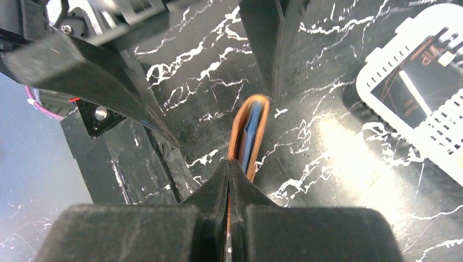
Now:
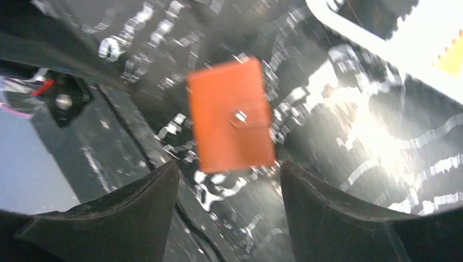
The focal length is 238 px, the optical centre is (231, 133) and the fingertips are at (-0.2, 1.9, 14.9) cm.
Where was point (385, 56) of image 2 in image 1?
[410, 140]
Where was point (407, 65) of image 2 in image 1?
[428, 150]
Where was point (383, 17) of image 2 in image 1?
[415, 108]
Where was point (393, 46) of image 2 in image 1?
[419, 133]
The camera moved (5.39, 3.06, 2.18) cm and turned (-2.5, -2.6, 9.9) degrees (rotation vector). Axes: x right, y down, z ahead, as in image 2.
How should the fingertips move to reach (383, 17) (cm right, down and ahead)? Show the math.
Match in image 1: (415, 108)
Lens distortion: small
Corrected for the turn = (415, 108) rotated by (2.5, 2.6, -9.9) degrees = (426, 63)
Parallax in y = 63 − 17 = 46 px
Pixels from centre = 63 − 133 = -70 px
Depth = (focal length × move down − pixels from centre × move ahead) / parallax = (238 × 3.06 − (-70) × 2.18) / 46 = (728.28 − (-152.6)) / 46 = 880.88 / 46 = 19.1 cm
Right of the camera ≈ 12.3 cm
Down from the camera ≈ -9.5 cm
From the fingertips = (right, down, depth) − fingertips = (12.3, -9.5, 19.1) − (-0.2, 1.9, 14.9) = (12.5, -11.4, 4.2) cm
Between the fingers? no
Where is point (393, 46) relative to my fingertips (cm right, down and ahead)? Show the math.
Match in image 1: (419, 133)
Lens distortion: small
Corrected for the turn = (419, 133) rotated by (2.5, 2.6, -9.9) degrees = (434, 88)
Parallax in y = 88 − 46 = 42 px
Pixels from centre = 88 − 133 = -45 px
Depth = (focal length × move down − pixels from centre × move ahead) / parallax = (238 × 3.06 − (-45) × 2.18) / 42 = (728.28 − (-98.1)) / 42 = 826.38 / 42 = 19.7 cm
Right of the camera ≈ 13.6 cm
Down from the camera ≈ -7.3 cm
From the fingertips = (right, down, depth) − fingertips = (13.6, -7.3, 19.7) − (-0.2, 1.9, 14.9) = (13.8, -9.2, 4.8) cm
Between the fingers? no
